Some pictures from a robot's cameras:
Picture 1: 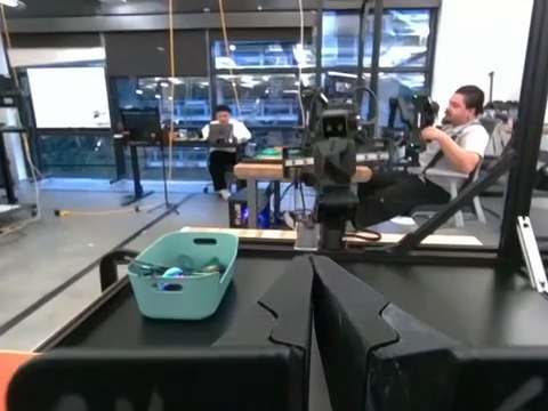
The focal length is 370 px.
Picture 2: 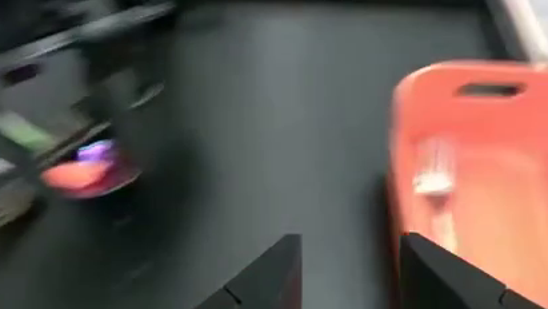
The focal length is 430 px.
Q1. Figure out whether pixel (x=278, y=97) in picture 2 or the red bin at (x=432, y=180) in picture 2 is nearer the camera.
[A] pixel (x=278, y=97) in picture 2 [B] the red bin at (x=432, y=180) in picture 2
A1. B

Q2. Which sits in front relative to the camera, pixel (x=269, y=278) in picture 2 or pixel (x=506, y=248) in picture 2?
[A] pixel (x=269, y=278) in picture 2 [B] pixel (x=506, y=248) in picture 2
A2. A

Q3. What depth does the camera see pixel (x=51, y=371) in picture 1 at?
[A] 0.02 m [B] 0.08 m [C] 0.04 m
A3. C

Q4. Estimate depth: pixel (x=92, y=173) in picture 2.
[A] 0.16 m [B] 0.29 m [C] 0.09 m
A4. B

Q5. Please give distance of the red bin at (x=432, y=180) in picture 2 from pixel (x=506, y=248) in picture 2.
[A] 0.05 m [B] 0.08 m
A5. B

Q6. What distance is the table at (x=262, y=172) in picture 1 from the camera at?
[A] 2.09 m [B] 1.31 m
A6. A

